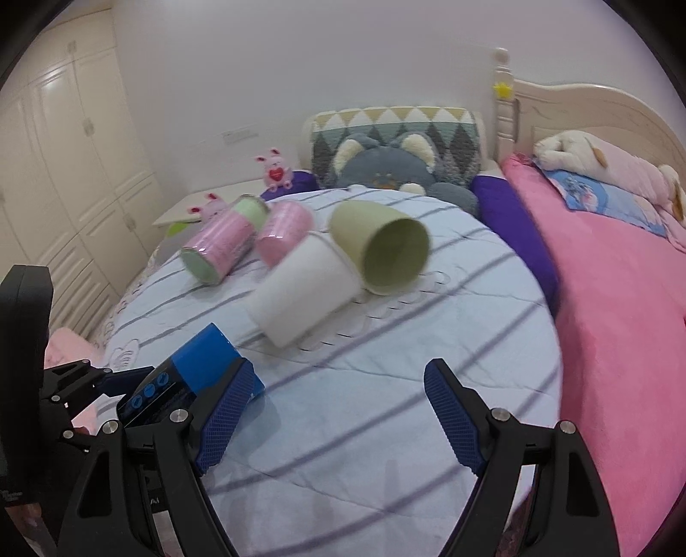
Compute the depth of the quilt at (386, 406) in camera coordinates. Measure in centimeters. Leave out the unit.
17.0
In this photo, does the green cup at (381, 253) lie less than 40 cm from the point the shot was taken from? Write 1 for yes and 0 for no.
1
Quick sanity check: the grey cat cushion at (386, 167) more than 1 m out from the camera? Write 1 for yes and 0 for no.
0
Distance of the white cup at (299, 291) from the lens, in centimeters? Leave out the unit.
19.1
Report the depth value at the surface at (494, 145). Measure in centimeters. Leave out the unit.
85.6
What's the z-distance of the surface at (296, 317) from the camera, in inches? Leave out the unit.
7.4
